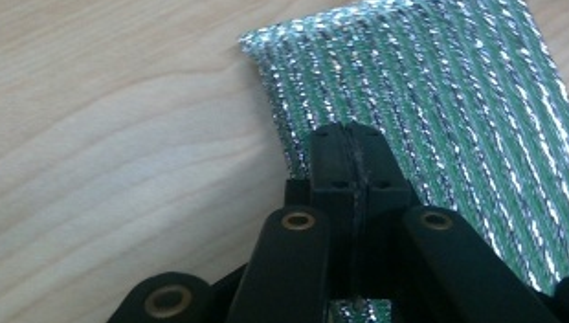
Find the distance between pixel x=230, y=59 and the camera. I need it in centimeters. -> roughly 13.8 cm
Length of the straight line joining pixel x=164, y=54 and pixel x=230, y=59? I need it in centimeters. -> roughly 2.3 cm
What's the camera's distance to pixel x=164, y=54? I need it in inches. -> roughly 5.5 in
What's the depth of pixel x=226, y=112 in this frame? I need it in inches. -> roughly 5.2 in
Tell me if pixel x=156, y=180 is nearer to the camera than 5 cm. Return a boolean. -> false
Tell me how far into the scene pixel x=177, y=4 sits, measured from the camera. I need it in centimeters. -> roughly 14.4 cm
